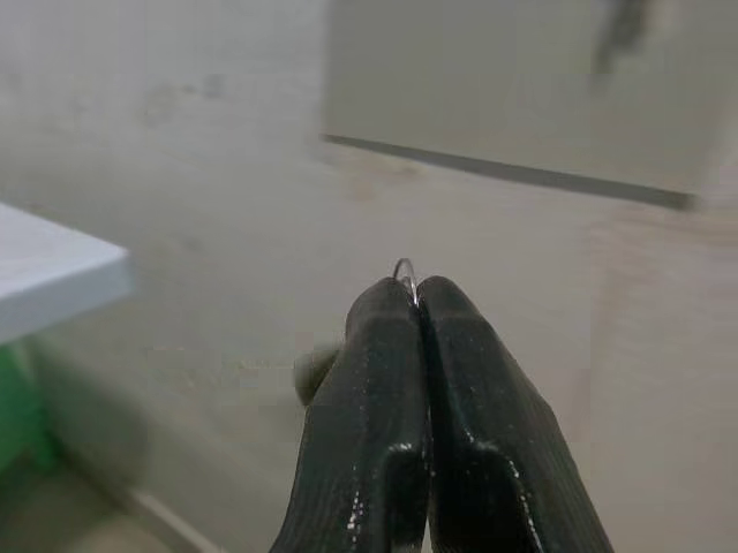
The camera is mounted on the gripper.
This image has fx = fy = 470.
* **the point at <306, 151> observed depth:** 44.6 centimeters
* **range to the point at <99, 461>:** 96.3 centimeters
* **real distance the point at <99, 461> to the point at <710, 181>:** 111.1 centimeters
* **camera depth of the point at <280, 99>:** 44.4 centimeters
* **front-most of the point at <710, 181>, the point at <511, 230>:** The point at <710, 181>
